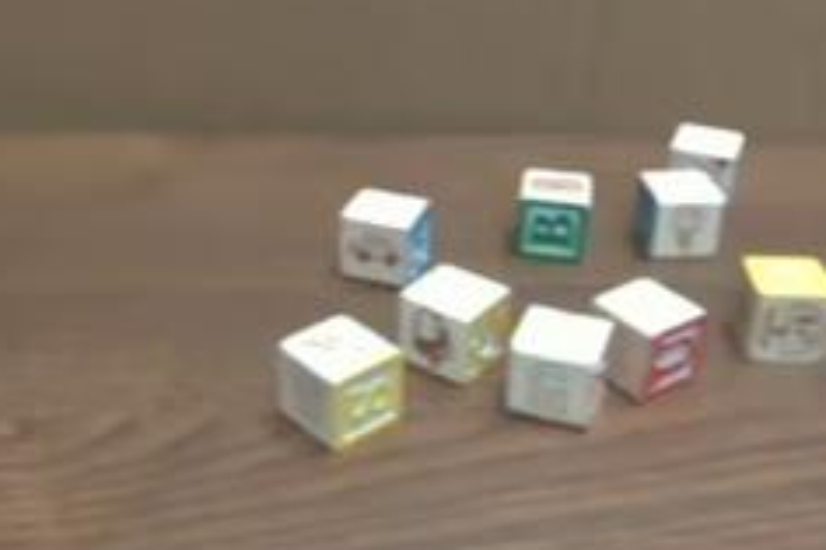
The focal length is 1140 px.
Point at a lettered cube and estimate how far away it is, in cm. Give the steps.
Location: (337, 355)
Edges: (281, 410), (397, 352)
Size in pixels = √((397 − 281)² + (410 − 352)²) = 130 px
Real size ≈ 4.6 cm
Depth = focal length × real size ÷ size in pixels = 1140 × 4.6 ÷ 130 = 40.3 cm
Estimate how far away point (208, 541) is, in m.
0.346
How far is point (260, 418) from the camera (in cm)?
39.9
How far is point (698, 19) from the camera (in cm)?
60.5
